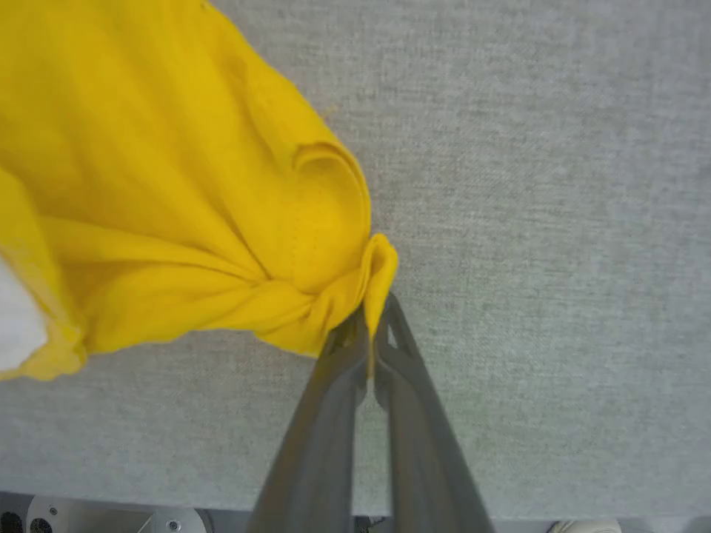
- nearest pick (the spot at pixel [480, 105], the spot at pixel [665, 426]): spot at pixel [480, 105]
- depth reading for the spot at pixel [262, 353] (metres): 0.10
- sensor-to-spot at pixel [555, 161] distance (metres): 0.09
- nearest to cam (the spot at pixel [594, 104]|the spot at pixel [83, 455]): spot at pixel [594, 104]
